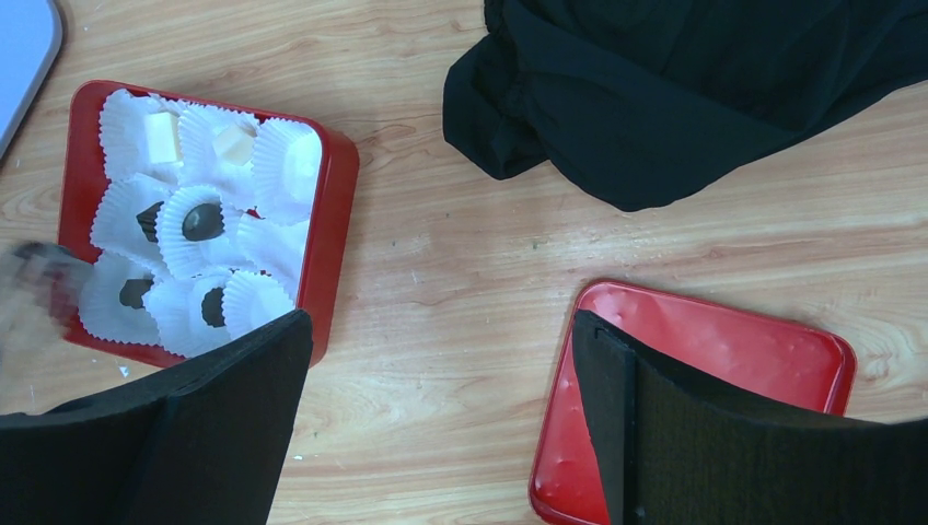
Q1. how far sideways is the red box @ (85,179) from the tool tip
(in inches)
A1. left 10.3 inches

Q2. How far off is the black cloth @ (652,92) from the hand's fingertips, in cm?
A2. 18.2 centimetres

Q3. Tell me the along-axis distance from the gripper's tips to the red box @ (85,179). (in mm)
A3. 176 millimetres

